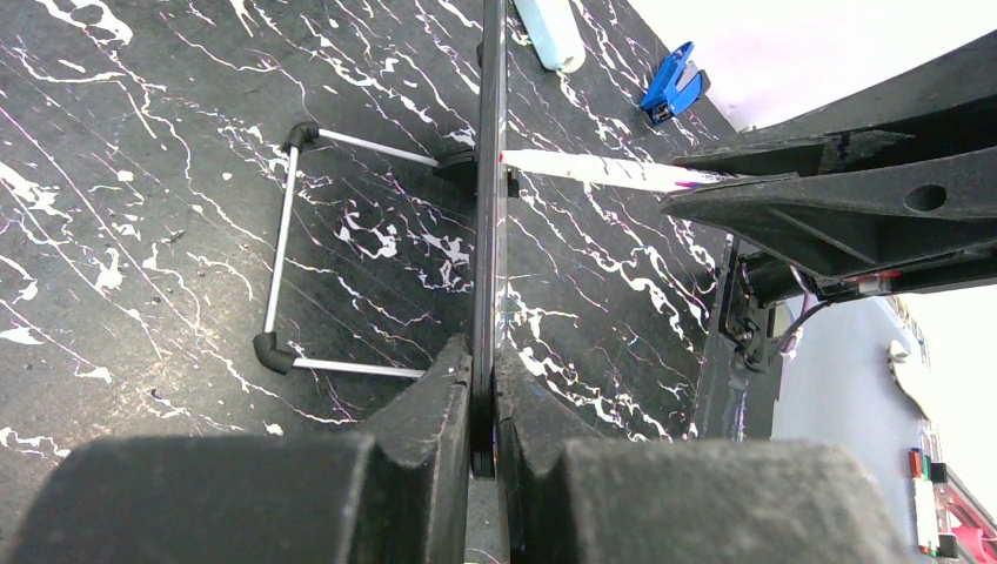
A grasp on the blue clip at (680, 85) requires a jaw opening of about 56 millimeters.
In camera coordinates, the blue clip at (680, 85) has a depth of 595 millimeters.
